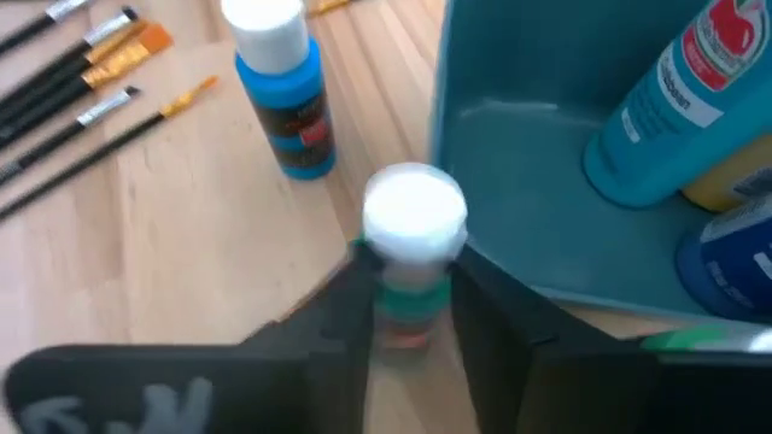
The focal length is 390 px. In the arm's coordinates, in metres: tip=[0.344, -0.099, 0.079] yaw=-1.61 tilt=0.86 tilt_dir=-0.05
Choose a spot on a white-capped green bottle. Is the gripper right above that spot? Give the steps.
White-capped green bottle: pixel (408, 261)
Spot straight below the gripper: (420, 285)
Gap right in the picture ~ -0.004 m
Gap up in the picture ~ 0.001 m
Picture right, in the arm's axes = (cos(yaw), sin(yaw)) = (cos(-1.61), sin(-1.61)) = (-0.039, -0.999)
Picture up, in the arm's axes = (-sin(yaw), cos(yaw)) = (0.999, -0.039)
Move = gap right * picture right + gap up * picture up = -0.004 * (-0.039, -0.999) + 0.001 * (0.999, -0.039) = (0.001, 0.004) m
Goal = tip + move = (0.344, -0.099) + (0.001, 0.004) = (0.345, -0.095) m
Length of the move = sqrt(0.001**2 + 0.004**2) = 0.004 m
Lined up (within 0.02 m)? 0.004 < 0.02, so yes
